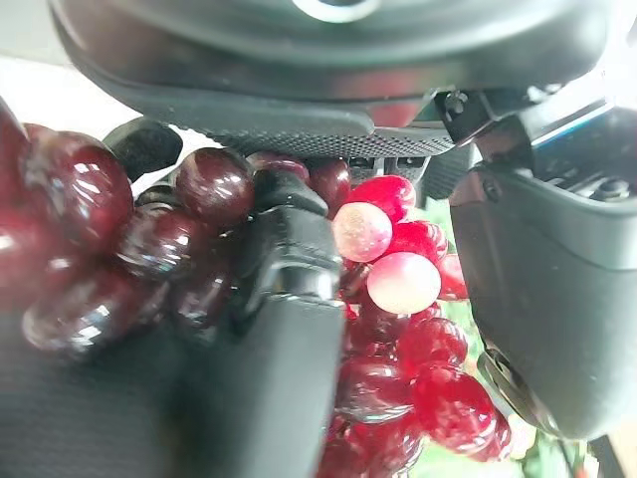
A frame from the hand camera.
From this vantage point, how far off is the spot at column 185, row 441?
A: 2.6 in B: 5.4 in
A: 2.6 in
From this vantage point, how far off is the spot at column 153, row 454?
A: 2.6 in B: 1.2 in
A: 2.6 in
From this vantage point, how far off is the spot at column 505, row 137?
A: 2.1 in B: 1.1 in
A: 2.1 in
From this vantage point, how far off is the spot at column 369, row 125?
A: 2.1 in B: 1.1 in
A: 2.1 in
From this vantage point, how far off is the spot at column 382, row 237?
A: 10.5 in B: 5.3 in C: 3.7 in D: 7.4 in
C: 3.7 in
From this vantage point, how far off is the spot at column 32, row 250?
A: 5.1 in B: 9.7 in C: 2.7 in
C: 2.7 in
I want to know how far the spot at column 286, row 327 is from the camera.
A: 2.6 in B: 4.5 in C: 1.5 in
A: 2.6 in
